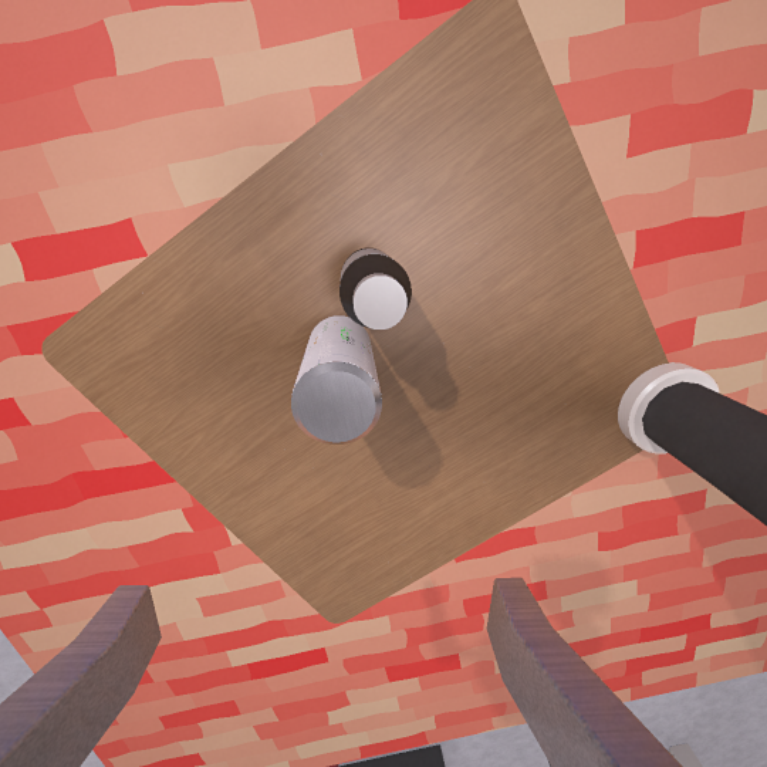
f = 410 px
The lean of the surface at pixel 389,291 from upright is 90 degrees.
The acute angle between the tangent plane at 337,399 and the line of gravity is 90 degrees.
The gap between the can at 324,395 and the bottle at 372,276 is 13 millimeters.
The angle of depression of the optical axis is 68 degrees.
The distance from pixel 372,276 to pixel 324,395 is 72 millimeters.
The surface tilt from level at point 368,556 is 0 degrees.
